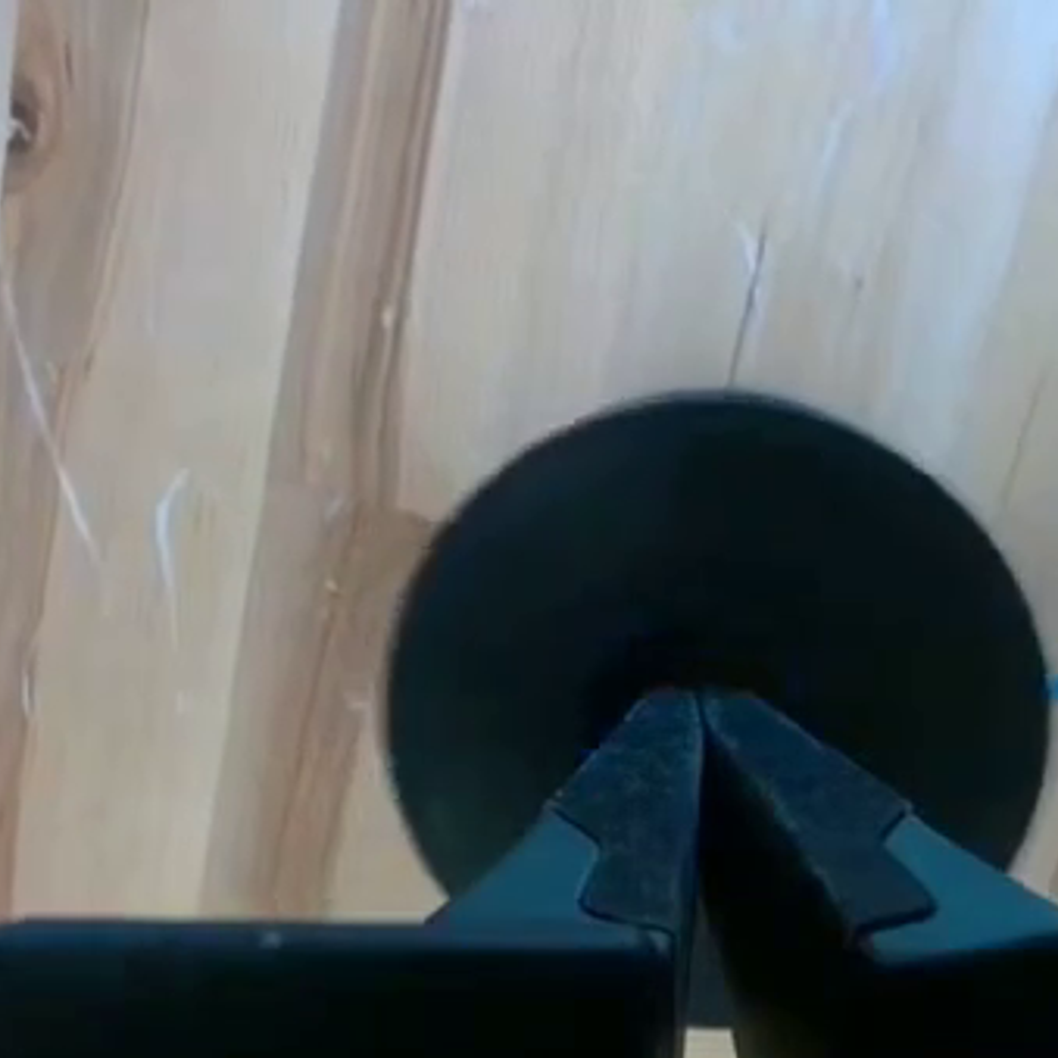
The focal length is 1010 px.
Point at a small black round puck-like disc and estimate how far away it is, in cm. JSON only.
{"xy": [710, 544], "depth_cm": 12.3}
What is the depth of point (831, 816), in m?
0.073
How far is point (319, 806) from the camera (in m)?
0.141
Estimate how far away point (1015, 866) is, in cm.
13.1
